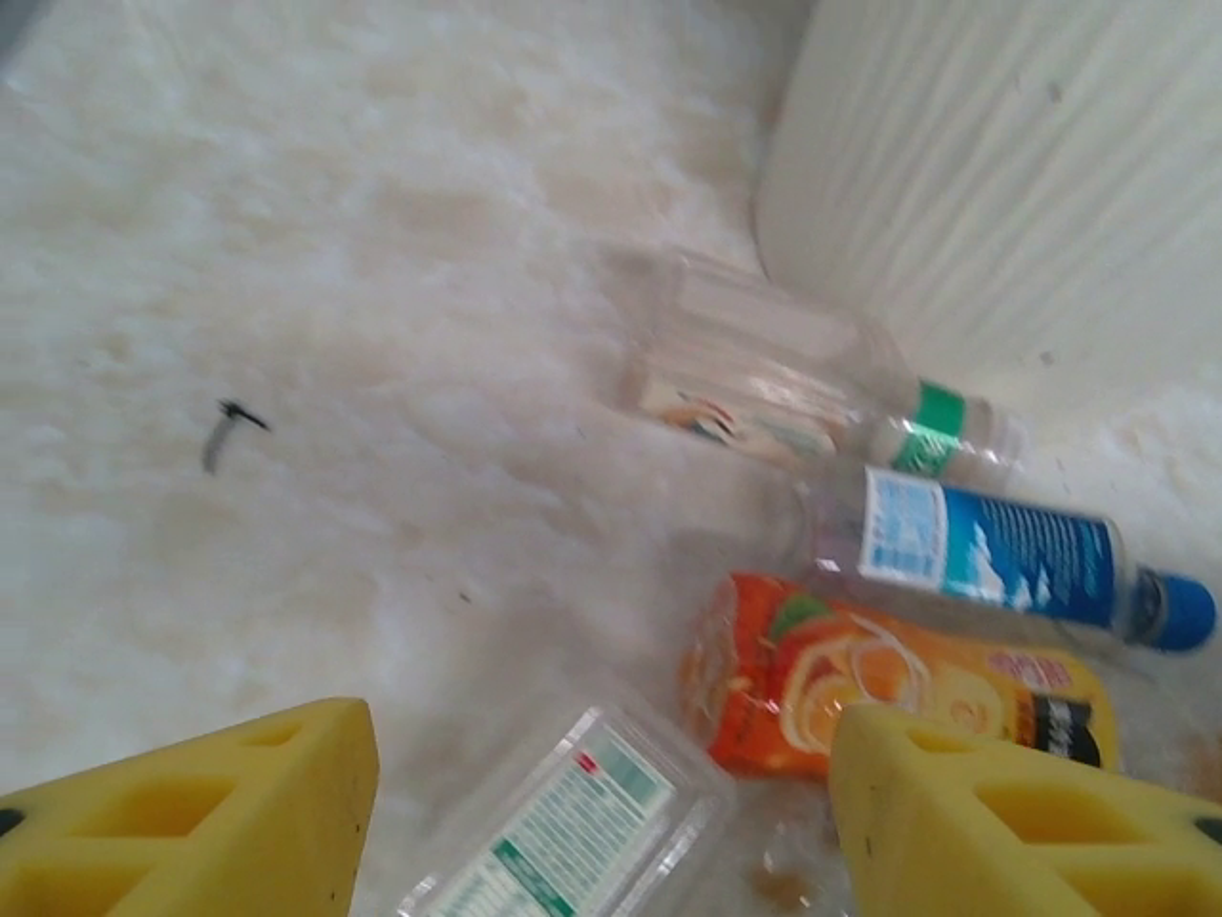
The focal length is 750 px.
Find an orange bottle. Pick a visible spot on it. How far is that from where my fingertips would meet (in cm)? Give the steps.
Where the fingertips would meet: at (604, 739), depth ≈ 9.4 cm
Orange bottle: at (898, 679), depth ≈ 22.7 cm
Forward = object depth − fingertip depth = 22.7 − 9.4 = 13.3 cm
Right of the fingertips ≈ 9.0 cm
Down from the fingertips ≈ 3.1 cm
Distance = √(forward² + right² + down²) = √(13.3² + 9.0² + 3.1²) = 16.4 cm
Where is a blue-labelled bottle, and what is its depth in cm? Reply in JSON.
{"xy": [993, 545], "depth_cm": 25.6}
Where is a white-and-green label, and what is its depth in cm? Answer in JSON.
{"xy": [573, 831], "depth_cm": 19.7}
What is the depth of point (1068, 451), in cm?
34.8
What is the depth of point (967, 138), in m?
0.230
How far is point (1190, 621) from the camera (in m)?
0.272
